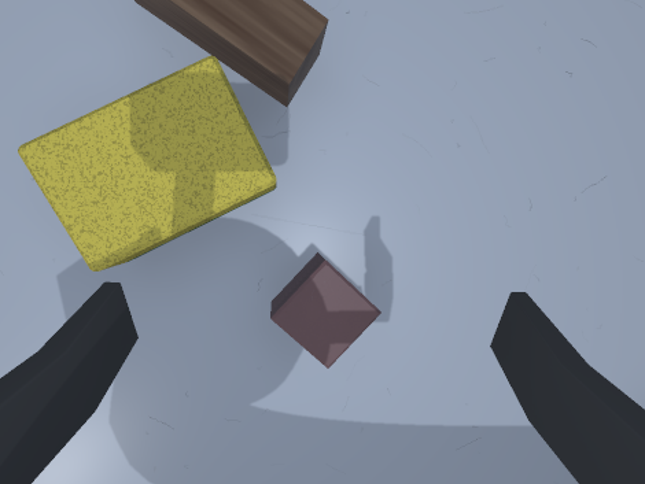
What's the depth of the block seen at [223, 7] in this frame?
A. 0.35 metres
B. 0.17 metres

B

What's the depth of the sponge seen at [150, 165] in this frame?
A. 0.17 metres
B. 0.04 metres
C. 0.36 metres
D. 0.08 metres

A

What's the depth of the cube seen at [323, 310] in this frame?
A. 0.18 metres
B. 0.08 metres
C. 0.04 metres

A

